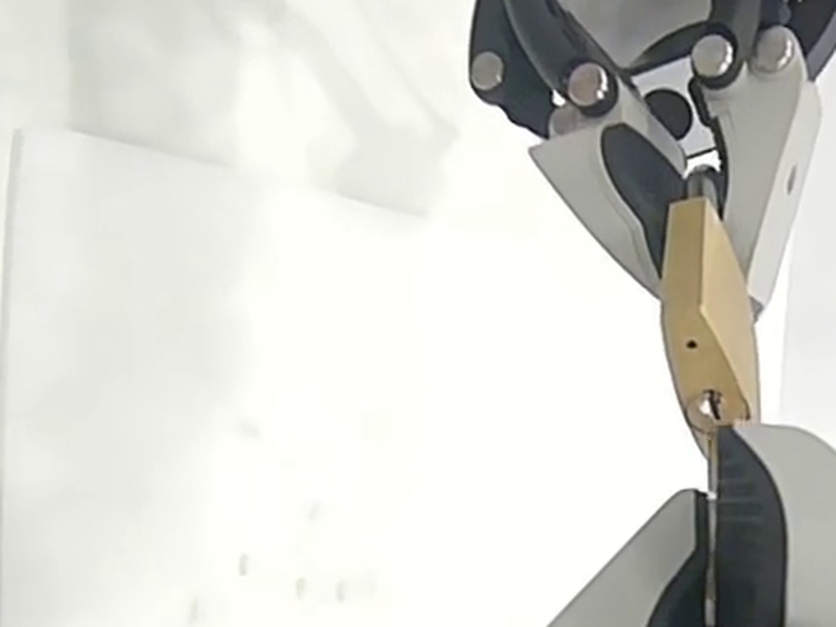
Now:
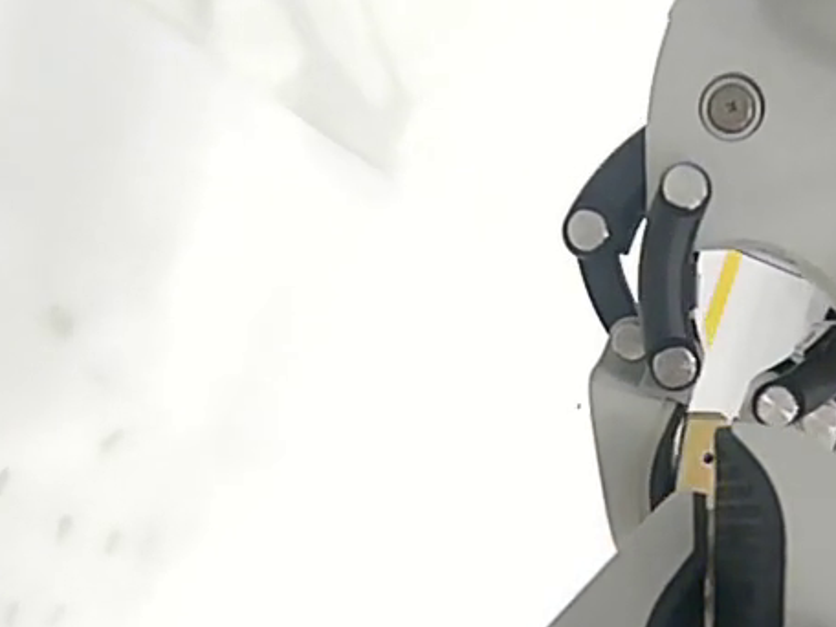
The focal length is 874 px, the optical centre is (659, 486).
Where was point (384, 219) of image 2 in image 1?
[478, 261]
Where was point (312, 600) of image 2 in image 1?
[517, 602]
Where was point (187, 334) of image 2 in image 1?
[346, 410]
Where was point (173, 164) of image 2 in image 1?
[292, 278]
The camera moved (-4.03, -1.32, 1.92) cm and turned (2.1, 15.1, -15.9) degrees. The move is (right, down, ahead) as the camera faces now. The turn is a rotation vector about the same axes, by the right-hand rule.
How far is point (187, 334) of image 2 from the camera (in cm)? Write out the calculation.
Match in image 1: (346, 410)
Lens distortion: too large to triangulate
Depth by eye ≈ 28.2 cm
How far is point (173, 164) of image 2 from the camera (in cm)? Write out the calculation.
Match in image 1: (292, 278)
Lens distortion: too large to triangulate
Depth by eye ≈ 26.3 cm
